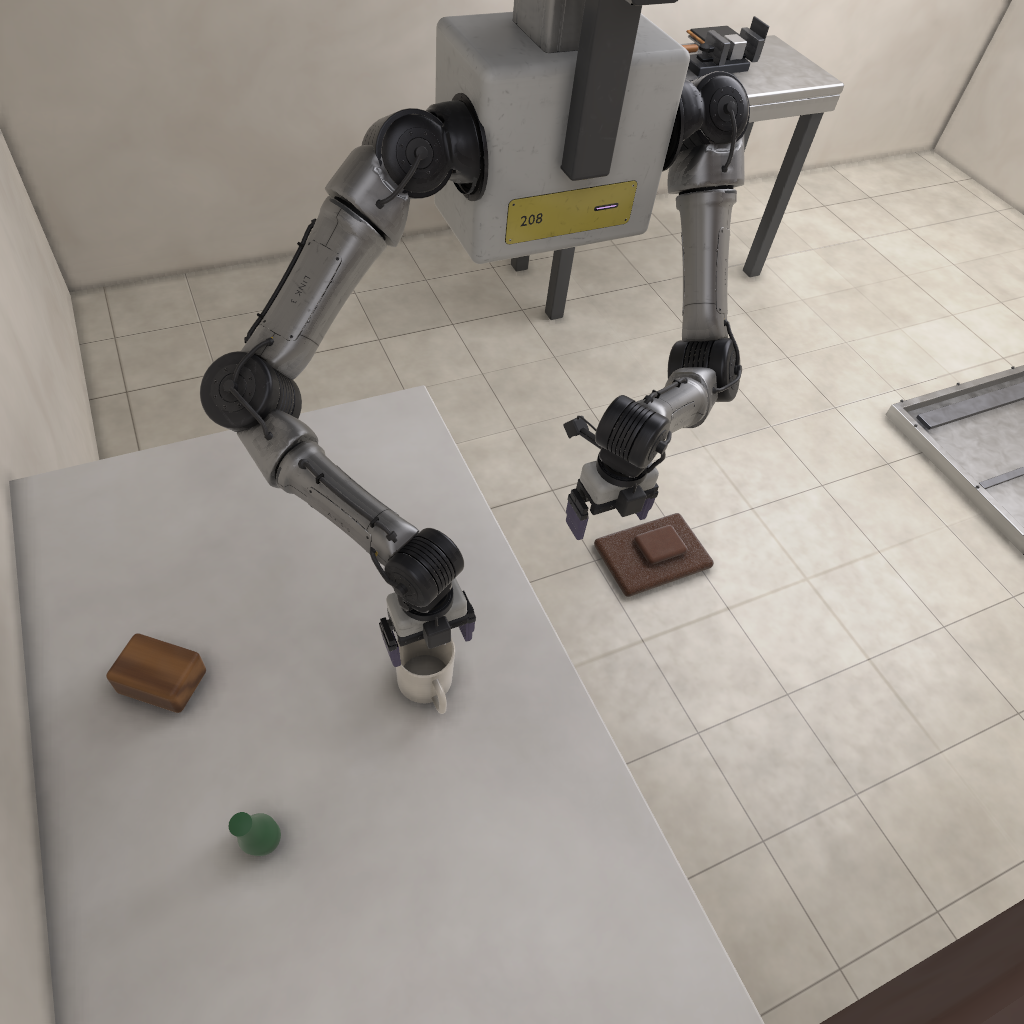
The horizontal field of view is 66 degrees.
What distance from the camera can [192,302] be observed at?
300.5 centimetres

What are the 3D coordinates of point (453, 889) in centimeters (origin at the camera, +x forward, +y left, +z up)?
(105.0, 7.9, -50.7)

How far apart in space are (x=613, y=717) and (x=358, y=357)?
1.615 m

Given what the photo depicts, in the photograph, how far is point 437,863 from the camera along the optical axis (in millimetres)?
1069

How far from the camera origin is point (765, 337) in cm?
319.1

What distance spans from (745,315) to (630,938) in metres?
2.758

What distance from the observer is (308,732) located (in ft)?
3.823

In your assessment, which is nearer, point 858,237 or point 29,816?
point 29,816

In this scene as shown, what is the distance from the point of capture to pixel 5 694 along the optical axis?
1075 millimetres

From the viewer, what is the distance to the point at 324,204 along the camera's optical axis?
999mm

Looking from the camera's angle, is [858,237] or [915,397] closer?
[915,397]

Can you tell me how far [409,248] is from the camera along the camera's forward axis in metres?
3.352

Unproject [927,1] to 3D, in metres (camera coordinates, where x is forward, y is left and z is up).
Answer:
(3.614, -1.922, 2.361)

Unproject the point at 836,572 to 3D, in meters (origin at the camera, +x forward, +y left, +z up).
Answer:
(2.476, -1.028, -0.192)

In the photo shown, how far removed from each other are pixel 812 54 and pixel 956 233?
112.0cm

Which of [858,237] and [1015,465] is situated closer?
[1015,465]

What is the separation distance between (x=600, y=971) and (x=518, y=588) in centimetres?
58.6

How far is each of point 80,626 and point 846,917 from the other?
177.1 centimetres

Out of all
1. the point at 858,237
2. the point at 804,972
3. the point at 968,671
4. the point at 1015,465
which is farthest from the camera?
the point at 858,237

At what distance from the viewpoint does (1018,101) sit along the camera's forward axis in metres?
3.891

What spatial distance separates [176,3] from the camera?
2.434 m

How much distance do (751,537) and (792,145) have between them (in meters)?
1.599

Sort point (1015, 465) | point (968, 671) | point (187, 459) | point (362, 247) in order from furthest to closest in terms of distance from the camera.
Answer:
1. point (1015, 465)
2. point (968, 671)
3. point (187, 459)
4. point (362, 247)
